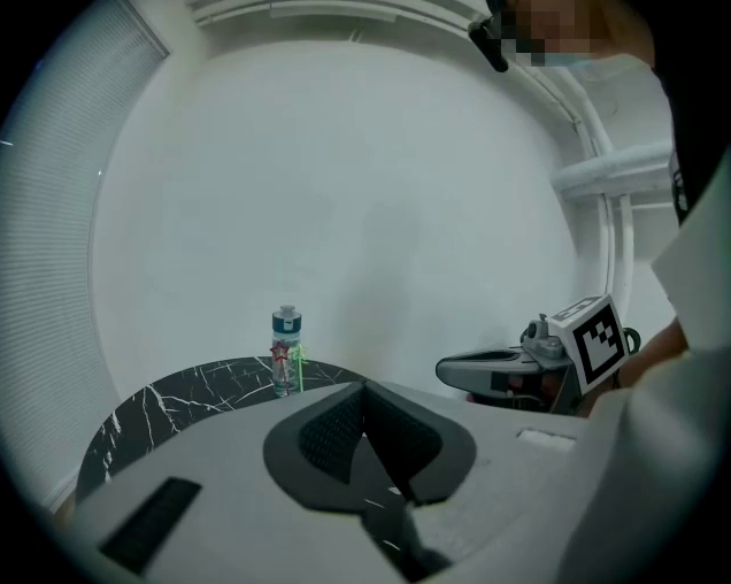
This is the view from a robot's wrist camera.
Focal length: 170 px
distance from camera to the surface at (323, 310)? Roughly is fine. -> approx. 0.70 metres
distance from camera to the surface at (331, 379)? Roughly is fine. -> approx. 0.54 metres
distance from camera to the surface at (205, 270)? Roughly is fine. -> approx. 0.58 metres
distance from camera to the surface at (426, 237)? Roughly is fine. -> approx. 0.73 metres
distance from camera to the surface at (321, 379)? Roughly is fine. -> approx. 0.53 metres
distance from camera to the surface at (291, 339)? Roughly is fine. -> approx. 0.38 metres
